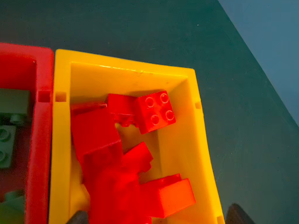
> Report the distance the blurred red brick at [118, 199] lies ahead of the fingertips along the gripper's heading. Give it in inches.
approximately 1.5 in
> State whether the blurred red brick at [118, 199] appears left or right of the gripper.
left
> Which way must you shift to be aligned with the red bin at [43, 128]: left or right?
left
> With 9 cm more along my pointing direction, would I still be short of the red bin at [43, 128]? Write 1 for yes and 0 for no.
0
